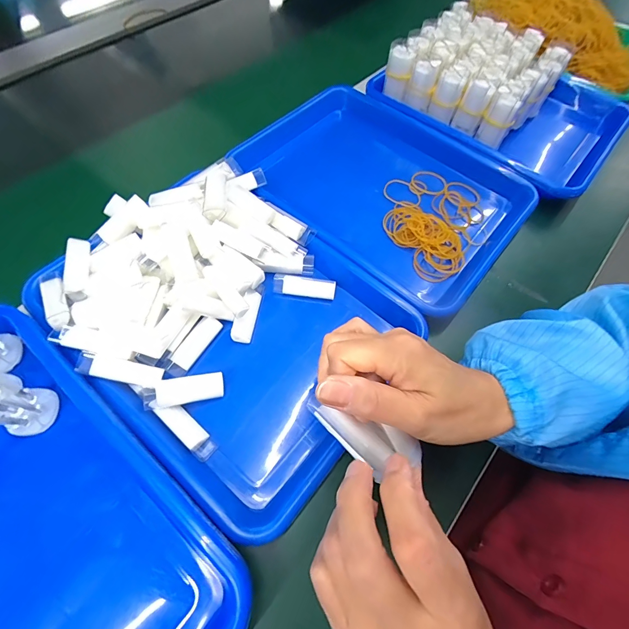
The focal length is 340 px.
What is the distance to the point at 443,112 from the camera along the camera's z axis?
18.65 inches

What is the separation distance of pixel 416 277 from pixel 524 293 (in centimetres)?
12.2

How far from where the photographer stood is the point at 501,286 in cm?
38.3

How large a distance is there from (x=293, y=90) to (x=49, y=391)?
152.6 cm

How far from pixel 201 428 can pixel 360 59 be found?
113.3 cm

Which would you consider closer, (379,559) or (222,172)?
(379,559)

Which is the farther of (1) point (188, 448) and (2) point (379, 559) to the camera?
(1) point (188, 448)

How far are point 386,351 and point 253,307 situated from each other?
0.180 m

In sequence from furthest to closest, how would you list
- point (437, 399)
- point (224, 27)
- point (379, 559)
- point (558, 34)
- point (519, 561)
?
point (224, 27) → point (558, 34) → point (519, 561) → point (437, 399) → point (379, 559)

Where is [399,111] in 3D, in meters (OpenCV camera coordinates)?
(0.119, -0.283, 0.472)

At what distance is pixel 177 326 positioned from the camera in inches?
12.10

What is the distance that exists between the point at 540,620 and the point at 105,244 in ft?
1.442

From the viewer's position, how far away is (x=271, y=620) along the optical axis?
24.8 cm

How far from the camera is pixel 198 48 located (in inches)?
58.43

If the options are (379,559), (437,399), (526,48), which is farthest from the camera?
(526,48)

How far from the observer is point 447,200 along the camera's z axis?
432mm

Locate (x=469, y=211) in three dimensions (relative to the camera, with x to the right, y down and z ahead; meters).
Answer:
(0.195, -0.130, 0.427)

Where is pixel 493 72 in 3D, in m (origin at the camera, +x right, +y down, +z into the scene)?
(0.234, -0.316, 0.443)

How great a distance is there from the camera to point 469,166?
450 mm

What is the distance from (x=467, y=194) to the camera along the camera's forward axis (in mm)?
439

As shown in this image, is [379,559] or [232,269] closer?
[379,559]

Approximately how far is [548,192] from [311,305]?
1.096 ft

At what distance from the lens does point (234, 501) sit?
263 millimetres
